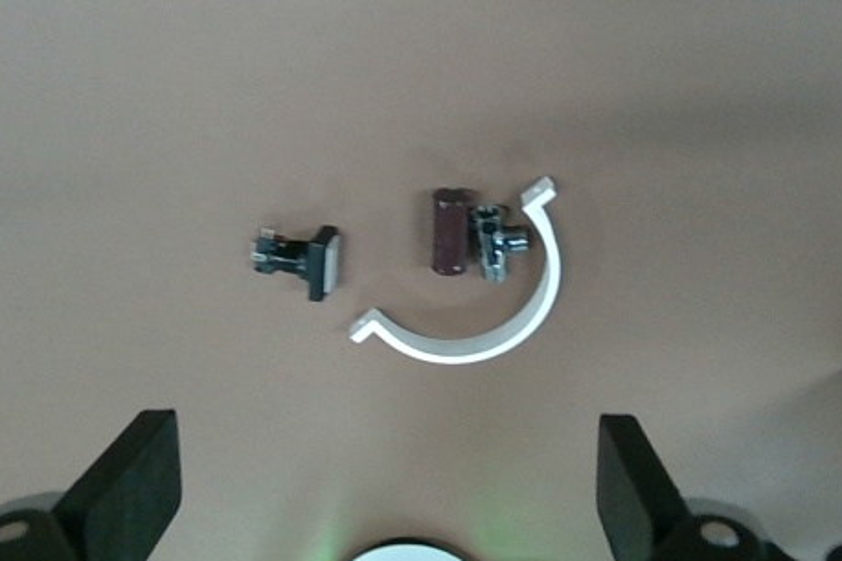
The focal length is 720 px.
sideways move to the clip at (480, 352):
1.9 inches right
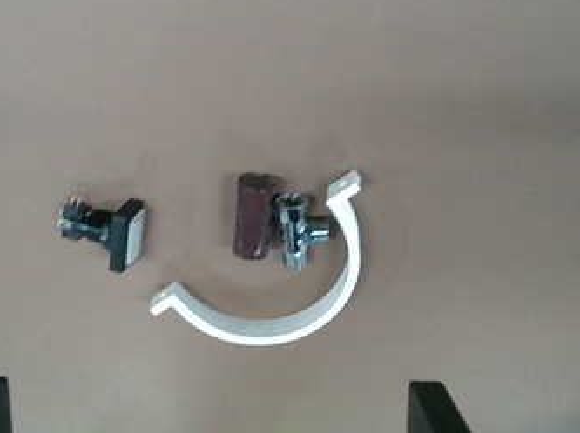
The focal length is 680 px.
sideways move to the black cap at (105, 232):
4.0 inches left
